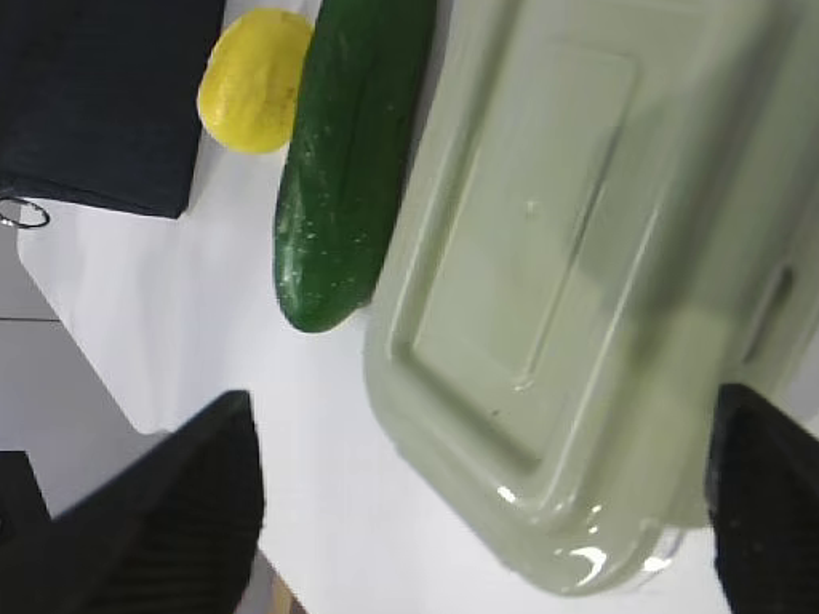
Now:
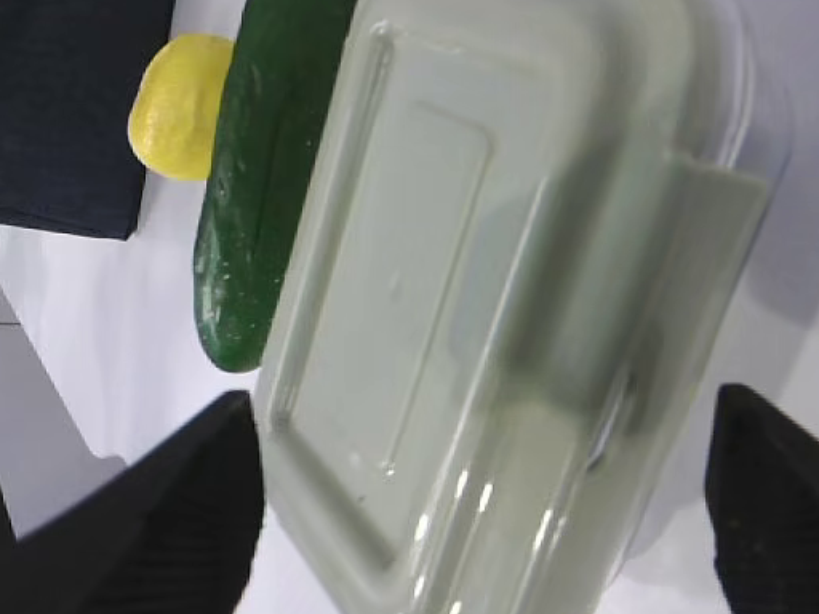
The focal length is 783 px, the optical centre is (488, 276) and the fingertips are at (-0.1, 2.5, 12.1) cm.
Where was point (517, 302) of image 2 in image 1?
[673, 210]
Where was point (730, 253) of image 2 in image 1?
out of view
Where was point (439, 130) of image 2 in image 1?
[579, 62]
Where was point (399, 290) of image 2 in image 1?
[536, 212]
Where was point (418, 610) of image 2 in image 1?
[562, 508]
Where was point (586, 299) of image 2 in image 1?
[744, 205]
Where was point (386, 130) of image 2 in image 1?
[519, 67]
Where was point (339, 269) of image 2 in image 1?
[468, 201]
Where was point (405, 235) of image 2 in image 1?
[542, 163]
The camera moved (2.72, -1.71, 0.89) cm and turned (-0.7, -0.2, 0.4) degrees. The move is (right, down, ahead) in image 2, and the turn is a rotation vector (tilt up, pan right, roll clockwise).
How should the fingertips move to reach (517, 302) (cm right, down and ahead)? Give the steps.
Same point in image 1: (673, 210)
Lens distortion: small
With the camera's turn undone = (673, 210) rotated by (0.7, 0.2, -0.4) degrees = (676, 199)
Parallax in x = 676 − 517 = 159 px
Pixels from centre = 676 − 488 = 188 px
Depth = (focal length × move right − pixels from centre × move ahead) ÷ parallax = (783 × 2.72 − 188 × 0.89) ÷ 159 = (2129.76 − 167.32) ÷ 159 = 1962.44 ÷ 159 = 12.3 cm
Right of the camera = (x − centre x) × depth ÷ focal length = (517 − 488) × 12.3 ÷ 783 = 0.5 cm
Down from the camera = (y − centre y) × depth ÷ focal length = (302 − 276) × 12.3 ÷ 783 = 0.4 cm
Offset = (right, down, depth) − fingertips = (0.5, 0.4, 12.3) − (-0.1, 2.5, 12.1) = (0.6, -2.1, 0.2) cm
If I closed now, would that point be between the fingertips? no
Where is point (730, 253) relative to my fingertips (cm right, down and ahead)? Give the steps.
Same point in image 1: out of view, so can't triangulate
Depth by eye ≈ 12.2 cm
Right of the camera = (x − centre x) × depth ÷ focal length = (730 − 488) × 12.2 ÷ 783 = 3.8 cm
Down from the camera = (y − centre y) × depth ÷ focal length = (253 − 276) × 12.2 ÷ 783 = -0.4 cm
Offset = (right, down, depth) − fingertips = (3.8, -0.4, 12.2) − (-0.1, 2.5, 12.1) = (3.9, -2.9, 0.1) cm
If I closed now, would that point be between the fingertips? no
